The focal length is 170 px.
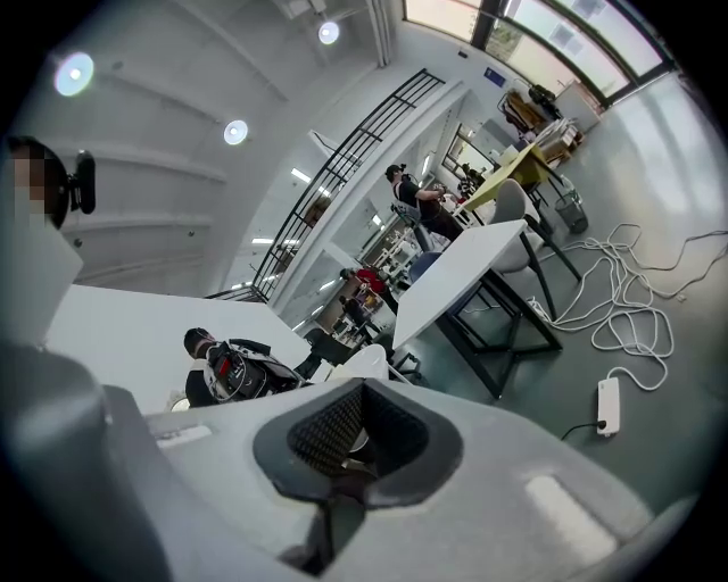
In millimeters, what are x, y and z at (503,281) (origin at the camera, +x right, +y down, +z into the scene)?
(579, -39, 604)

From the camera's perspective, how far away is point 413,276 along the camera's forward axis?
57.63 inches

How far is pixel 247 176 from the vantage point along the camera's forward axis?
137.74 inches

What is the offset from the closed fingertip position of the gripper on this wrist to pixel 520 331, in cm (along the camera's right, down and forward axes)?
(103.7, 21.6, 78.6)

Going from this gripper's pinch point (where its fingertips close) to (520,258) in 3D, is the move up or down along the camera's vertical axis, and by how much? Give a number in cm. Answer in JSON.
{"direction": "up", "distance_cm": 22.3}

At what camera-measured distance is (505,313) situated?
3.701ft

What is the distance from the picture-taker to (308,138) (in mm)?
3852

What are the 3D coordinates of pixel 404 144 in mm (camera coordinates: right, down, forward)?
(824, -3028, 2889)

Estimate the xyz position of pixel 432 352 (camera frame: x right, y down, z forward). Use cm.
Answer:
(71.4, 65.3, 167.6)

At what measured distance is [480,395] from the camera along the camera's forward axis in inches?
33.50

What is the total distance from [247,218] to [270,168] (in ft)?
5.08

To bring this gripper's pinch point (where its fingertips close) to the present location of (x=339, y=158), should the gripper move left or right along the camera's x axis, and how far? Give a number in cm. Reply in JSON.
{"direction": "left", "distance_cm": 58.1}

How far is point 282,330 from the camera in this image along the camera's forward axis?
7.052 feet

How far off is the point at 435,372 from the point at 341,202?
3.42m

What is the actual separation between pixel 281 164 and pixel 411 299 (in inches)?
212.17

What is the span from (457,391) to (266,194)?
6.09 meters

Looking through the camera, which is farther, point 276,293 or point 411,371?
point 276,293

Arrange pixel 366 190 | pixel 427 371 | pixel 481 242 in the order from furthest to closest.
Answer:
pixel 366 190, pixel 427 371, pixel 481 242

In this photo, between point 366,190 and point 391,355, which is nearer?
point 391,355

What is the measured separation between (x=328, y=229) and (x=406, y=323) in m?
3.32

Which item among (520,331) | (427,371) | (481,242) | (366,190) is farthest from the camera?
(366,190)

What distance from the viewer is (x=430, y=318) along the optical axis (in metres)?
0.57

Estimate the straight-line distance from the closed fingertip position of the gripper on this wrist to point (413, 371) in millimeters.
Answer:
1678

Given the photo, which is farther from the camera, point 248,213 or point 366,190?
point 248,213

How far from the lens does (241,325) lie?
5.656 ft

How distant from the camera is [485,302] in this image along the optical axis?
1.34 m

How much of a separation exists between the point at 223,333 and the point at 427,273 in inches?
78.78
